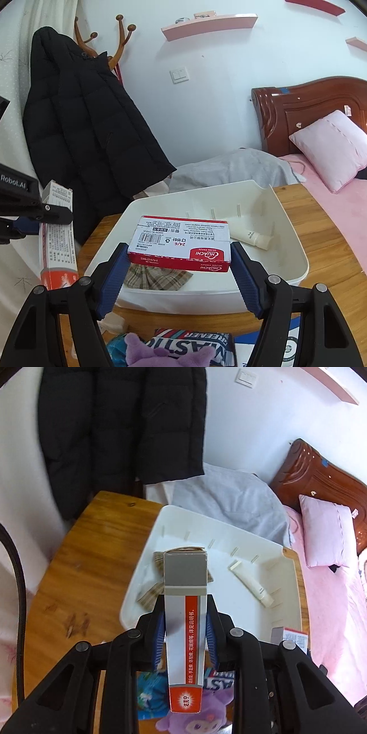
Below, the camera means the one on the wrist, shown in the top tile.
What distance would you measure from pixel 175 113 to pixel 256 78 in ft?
1.620

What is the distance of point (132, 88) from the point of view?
85.3 cm

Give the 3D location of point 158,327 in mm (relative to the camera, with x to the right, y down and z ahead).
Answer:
(-37, 211, 190)

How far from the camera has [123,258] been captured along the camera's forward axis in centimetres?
9.4

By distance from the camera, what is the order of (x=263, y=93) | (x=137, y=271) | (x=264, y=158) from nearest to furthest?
(x=137, y=271)
(x=264, y=158)
(x=263, y=93)

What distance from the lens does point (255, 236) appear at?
0.284m

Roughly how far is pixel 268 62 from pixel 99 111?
869 millimetres

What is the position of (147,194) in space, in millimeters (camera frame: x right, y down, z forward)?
(-116, 34, 555)

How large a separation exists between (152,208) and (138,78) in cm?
79.2

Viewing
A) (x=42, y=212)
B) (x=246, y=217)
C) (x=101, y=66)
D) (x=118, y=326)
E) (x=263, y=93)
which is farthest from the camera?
(x=263, y=93)

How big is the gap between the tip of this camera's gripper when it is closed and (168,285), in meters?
0.168

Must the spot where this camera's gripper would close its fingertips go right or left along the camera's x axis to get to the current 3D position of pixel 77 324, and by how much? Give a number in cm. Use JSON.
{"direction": "left", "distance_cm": 3.8}

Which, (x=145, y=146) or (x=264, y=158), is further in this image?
(x=264, y=158)

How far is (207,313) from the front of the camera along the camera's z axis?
19.0 centimetres

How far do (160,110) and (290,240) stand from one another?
893 mm

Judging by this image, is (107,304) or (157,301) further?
(157,301)

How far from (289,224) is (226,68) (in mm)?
869

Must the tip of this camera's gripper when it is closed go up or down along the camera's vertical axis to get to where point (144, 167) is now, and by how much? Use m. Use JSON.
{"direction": "up", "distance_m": 0.098}

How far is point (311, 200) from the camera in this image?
34.3 centimetres

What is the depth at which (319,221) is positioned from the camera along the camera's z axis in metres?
0.281

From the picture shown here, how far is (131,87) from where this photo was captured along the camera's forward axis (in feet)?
2.793

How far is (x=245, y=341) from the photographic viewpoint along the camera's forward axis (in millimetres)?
123

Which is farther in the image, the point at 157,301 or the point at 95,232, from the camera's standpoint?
the point at 95,232

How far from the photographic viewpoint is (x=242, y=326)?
16.3cm

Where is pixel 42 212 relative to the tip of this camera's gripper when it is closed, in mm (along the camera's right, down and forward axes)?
(-139, -24, 6)

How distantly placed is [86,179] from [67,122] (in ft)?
0.658

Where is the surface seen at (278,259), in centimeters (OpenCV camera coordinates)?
(15.5, 11.9, 23.1)
